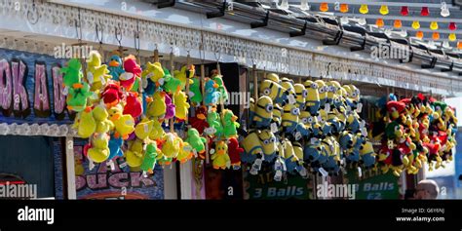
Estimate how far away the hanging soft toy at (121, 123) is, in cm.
648.0
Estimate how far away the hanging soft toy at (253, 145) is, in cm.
856.2
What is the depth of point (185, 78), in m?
7.688
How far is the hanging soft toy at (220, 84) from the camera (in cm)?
801.6
